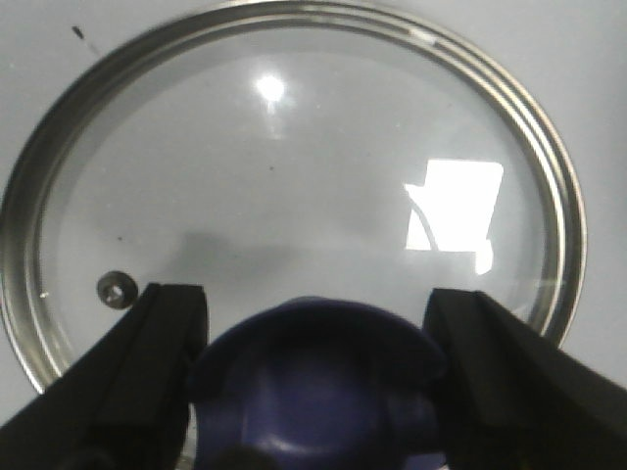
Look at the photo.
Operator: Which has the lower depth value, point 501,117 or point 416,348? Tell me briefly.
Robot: It's point 416,348.
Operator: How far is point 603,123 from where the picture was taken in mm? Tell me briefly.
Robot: About 146 mm from the camera.
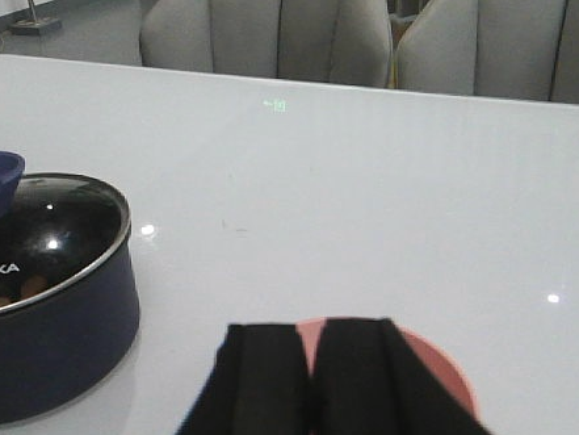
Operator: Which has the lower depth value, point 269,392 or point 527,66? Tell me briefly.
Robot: It's point 269,392.
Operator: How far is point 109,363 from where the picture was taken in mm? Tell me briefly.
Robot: About 431 mm from the camera.
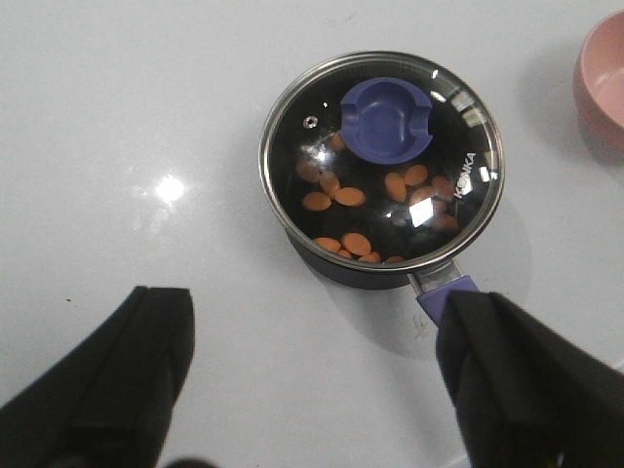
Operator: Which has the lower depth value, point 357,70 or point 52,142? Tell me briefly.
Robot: It's point 357,70.
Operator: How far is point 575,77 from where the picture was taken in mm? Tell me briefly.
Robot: About 409 mm from the camera.
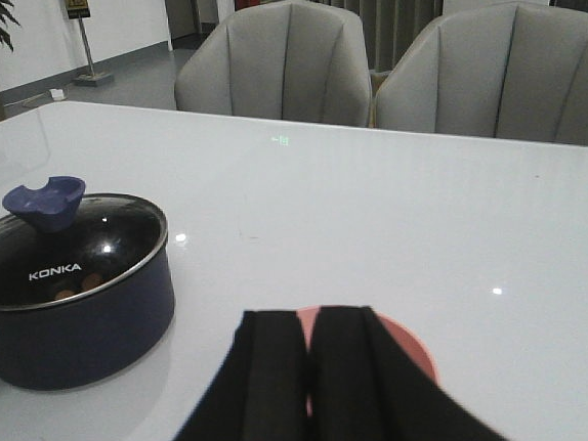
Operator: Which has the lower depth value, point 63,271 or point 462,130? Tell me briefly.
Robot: It's point 63,271.
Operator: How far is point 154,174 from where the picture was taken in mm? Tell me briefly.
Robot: About 766 mm from the camera.
